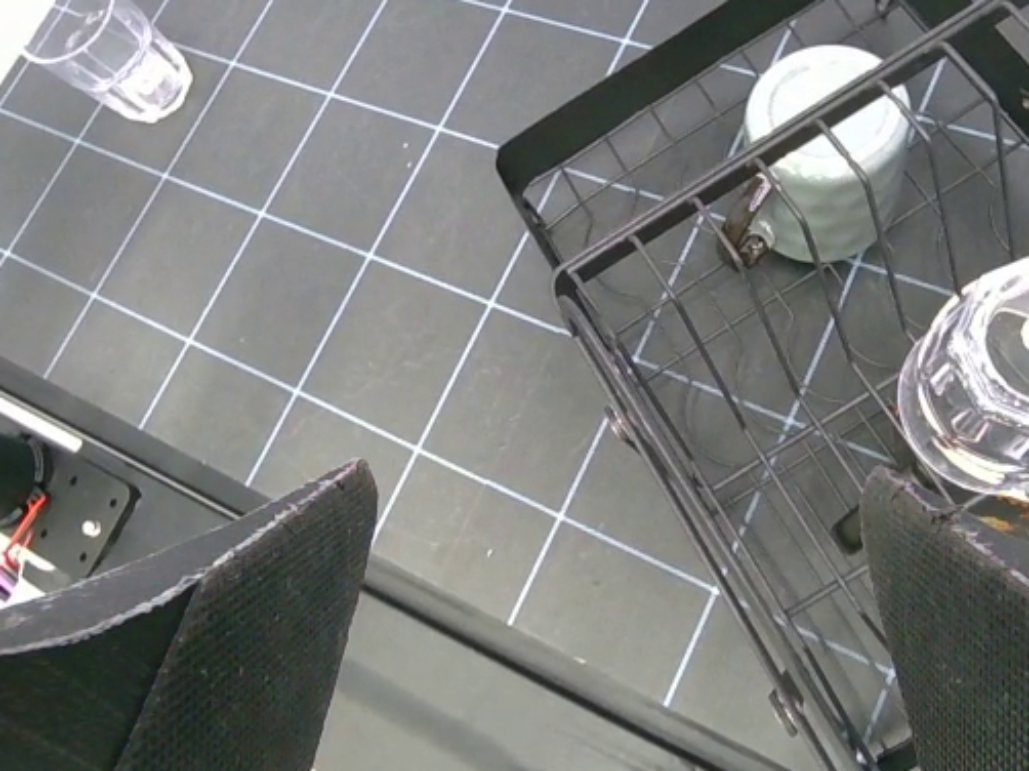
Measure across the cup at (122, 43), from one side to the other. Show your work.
True span ≈ 7.5 cm
Edges: (92, 95), (141, 12)
Span in the image = √((141 - 92)² + (95 - 12)²) = 96 px
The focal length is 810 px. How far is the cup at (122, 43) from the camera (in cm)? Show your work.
Depth = focal length · true span / span in the image = 810 · 7.5 / 96 = 63.3 cm
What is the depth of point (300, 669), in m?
0.116
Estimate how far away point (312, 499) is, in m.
0.121
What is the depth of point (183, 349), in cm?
58.4
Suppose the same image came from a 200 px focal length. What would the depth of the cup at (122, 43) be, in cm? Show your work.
Depth = focal length · true span / span in the image = 200 · 7.5 / 96 = 15.6 cm
